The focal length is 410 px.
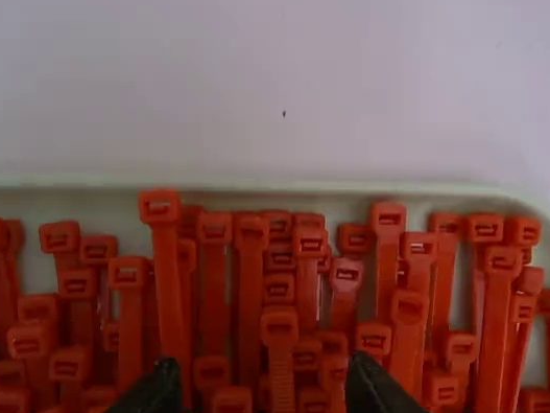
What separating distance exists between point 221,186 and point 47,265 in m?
0.053

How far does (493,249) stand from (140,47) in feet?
0.391

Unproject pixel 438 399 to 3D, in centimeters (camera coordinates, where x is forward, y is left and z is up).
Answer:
(11.0, -4.5, -5.3)

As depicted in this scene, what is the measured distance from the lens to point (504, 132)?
0.139 meters

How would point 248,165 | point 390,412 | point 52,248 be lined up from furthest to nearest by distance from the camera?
point 248,165 → point 52,248 → point 390,412

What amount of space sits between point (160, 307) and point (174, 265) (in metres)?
0.011

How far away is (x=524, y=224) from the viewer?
0.119 meters

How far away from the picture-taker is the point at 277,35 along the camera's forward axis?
13.0cm

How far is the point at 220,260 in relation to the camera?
108 mm

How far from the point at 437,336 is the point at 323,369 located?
0.041 metres

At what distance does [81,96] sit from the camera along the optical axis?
0.119m

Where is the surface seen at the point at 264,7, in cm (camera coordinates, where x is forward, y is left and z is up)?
(13.1, 0.3, 6.2)

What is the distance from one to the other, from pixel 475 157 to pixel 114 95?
0.116 metres

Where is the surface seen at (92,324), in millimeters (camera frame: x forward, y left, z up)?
(104, 48, -31)

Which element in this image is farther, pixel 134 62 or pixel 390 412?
pixel 134 62

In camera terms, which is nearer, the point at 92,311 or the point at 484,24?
the point at 92,311

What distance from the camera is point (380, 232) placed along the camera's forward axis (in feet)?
0.372

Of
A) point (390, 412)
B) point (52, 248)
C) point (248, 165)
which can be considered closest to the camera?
point (390, 412)

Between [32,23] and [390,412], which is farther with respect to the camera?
[32,23]

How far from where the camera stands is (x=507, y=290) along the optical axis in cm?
11.7

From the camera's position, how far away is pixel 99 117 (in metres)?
0.119

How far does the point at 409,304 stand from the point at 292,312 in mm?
32

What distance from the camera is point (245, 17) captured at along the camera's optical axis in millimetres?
129
